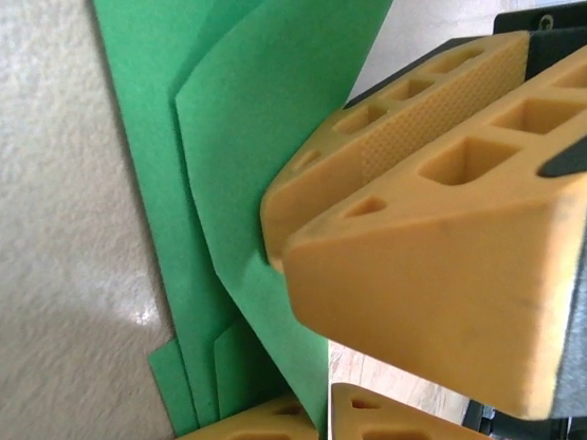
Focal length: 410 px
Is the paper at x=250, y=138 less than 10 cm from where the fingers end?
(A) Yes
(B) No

A

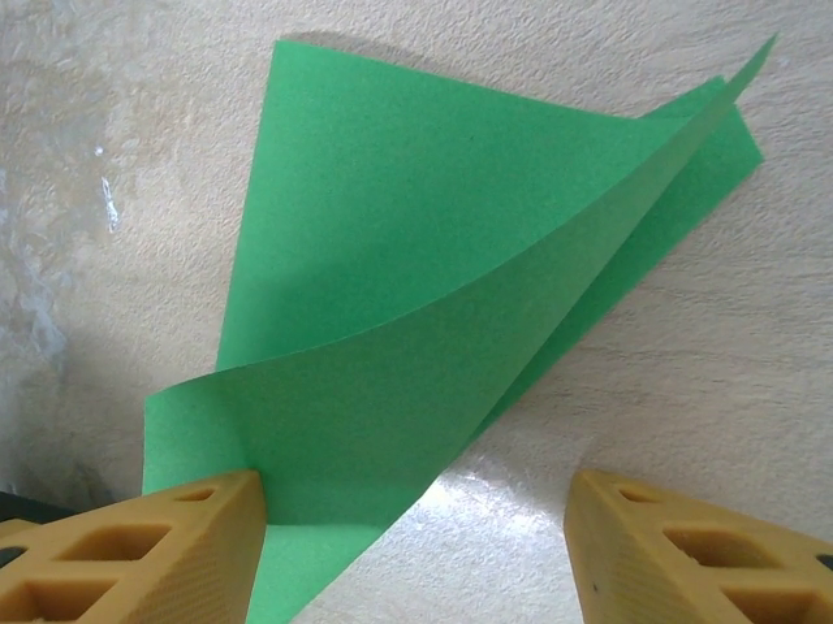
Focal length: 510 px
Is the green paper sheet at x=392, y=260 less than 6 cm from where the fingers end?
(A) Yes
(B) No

A

